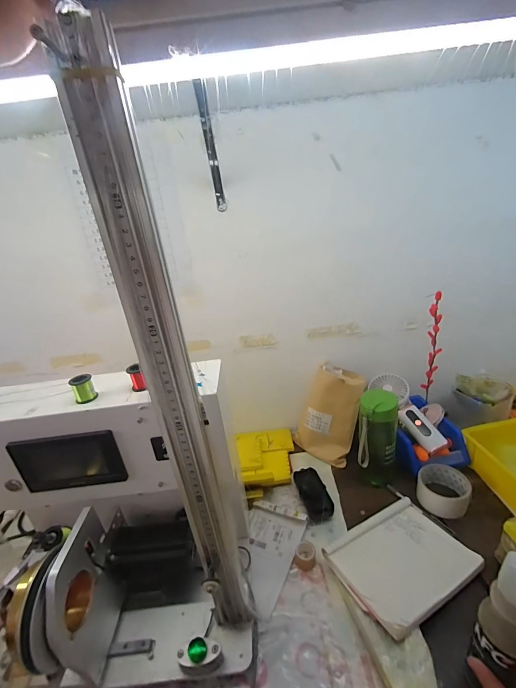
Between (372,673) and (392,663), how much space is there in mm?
36

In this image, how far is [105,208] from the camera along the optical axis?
0.23m

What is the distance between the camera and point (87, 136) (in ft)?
0.68

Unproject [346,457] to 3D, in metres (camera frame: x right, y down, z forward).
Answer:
(0.198, 0.254, 0.705)

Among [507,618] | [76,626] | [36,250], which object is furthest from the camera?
[36,250]

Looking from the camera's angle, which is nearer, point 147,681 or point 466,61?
point 147,681

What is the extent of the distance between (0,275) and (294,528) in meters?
0.89

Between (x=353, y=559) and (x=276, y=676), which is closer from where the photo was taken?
(x=276, y=676)

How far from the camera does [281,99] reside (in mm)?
539

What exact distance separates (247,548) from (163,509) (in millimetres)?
161

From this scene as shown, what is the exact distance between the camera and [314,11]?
0.28 meters

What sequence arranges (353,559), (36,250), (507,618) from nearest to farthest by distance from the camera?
(507,618) → (353,559) → (36,250)

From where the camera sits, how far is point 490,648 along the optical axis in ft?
1.10

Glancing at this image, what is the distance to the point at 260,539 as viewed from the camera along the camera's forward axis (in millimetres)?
563

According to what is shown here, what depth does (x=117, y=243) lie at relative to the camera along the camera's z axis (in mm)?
235

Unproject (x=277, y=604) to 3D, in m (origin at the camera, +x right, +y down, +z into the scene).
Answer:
(0.029, 0.397, 0.481)

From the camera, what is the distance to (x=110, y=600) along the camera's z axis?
44.9 centimetres

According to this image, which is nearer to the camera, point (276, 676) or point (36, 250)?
point (276, 676)

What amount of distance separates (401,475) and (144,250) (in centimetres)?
63.4

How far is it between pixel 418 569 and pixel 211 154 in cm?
76.3

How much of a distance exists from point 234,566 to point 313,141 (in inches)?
27.10

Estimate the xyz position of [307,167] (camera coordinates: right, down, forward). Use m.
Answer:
(0.095, -0.338, 0.605)

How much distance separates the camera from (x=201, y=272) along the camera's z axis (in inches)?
26.20
